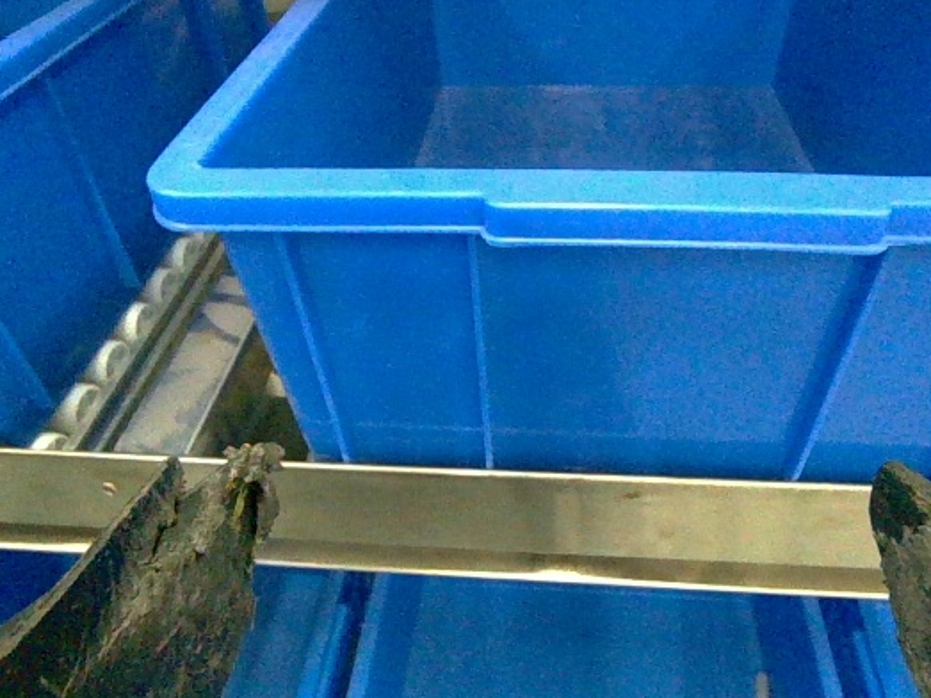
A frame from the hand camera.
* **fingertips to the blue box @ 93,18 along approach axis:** 34.4 cm
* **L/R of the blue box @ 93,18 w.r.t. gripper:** left
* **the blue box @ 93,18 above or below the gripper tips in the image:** above
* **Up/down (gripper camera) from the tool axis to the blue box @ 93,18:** up
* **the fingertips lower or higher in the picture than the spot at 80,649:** higher
